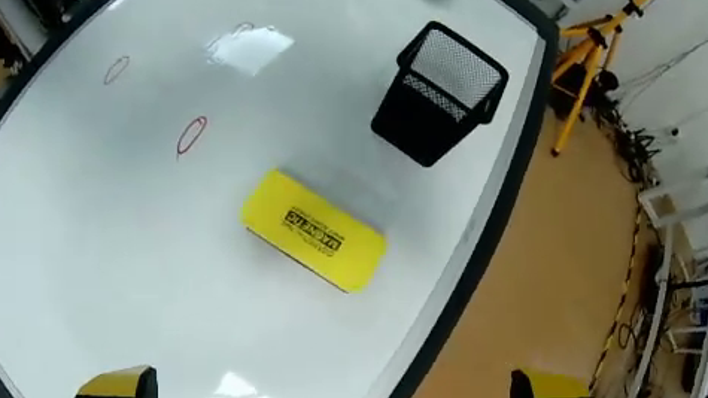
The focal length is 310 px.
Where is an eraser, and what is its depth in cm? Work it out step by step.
Pixel: (312, 233)
Opposite edges: (252, 192), (375, 271)
Apparent size = sqrt((375 - 252)^2 + (271 - 192)^2) = 146 px
Actual size: about 11.1 cm
Distance from the camera = focal length * actual size / apparent size = 310 * 11.1 / 146 = 23.6 cm
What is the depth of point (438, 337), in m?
0.263
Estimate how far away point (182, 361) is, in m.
0.224
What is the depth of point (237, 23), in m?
0.290
